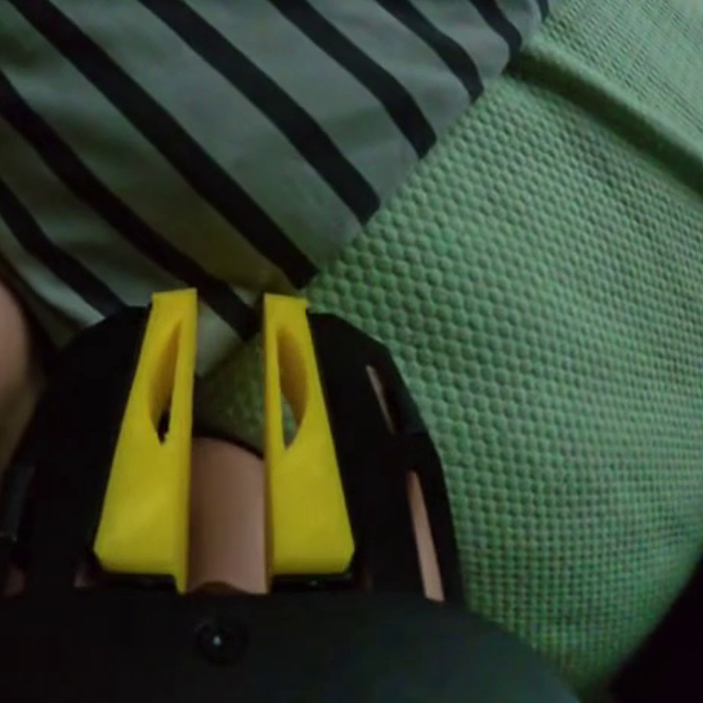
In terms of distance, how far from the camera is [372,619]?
0.172 ft

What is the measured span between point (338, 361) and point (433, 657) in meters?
0.062

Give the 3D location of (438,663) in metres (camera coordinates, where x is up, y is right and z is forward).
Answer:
(-0.041, 0.014, 0.050)

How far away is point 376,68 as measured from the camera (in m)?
0.145

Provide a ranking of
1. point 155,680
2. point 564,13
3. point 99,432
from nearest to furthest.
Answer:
point 155,680 < point 99,432 < point 564,13

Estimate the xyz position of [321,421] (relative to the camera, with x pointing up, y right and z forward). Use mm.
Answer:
(-14, -6, 84)

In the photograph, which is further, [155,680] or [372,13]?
[372,13]

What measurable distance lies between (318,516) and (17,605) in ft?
0.157

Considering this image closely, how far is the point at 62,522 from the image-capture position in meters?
0.056

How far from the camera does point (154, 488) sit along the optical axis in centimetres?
6.5

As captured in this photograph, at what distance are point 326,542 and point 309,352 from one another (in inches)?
1.71

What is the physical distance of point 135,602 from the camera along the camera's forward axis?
0.152 feet

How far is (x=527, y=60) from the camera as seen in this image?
0.175 m

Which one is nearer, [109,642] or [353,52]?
[109,642]

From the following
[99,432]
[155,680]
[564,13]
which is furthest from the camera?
[564,13]

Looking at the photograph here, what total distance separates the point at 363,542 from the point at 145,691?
0.130 ft

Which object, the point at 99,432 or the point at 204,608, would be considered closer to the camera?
the point at 204,608

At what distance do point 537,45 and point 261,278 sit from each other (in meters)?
0.175

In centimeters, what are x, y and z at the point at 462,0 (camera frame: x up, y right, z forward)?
(14.7, 5.9, 15.0)

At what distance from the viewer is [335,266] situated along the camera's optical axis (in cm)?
16.1

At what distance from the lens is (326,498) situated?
0.072 meters

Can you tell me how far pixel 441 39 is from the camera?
0.500ft
